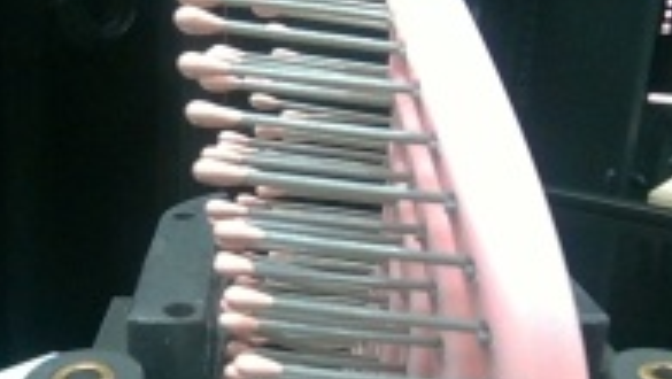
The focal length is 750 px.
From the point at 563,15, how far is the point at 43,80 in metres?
1.136

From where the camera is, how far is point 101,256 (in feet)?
4.897

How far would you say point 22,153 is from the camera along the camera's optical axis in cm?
130.8

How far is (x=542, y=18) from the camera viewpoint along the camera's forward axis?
182.5cm

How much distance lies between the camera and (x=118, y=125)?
1463 mm

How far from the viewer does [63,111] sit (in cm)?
135.9

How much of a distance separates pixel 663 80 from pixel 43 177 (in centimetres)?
118.7

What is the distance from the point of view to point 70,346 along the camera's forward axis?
1483 millimetres

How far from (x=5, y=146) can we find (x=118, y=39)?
30.4 cm

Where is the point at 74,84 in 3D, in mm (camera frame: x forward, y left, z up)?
(1366, 490, 197)

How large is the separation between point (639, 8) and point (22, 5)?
1143mm

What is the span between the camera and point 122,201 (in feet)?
4.937

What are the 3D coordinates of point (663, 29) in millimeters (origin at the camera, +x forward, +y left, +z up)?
(1476, -612, 301)

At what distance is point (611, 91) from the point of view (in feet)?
5.151

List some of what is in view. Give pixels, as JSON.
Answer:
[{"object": "hairbrush", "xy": [477, 260]}]
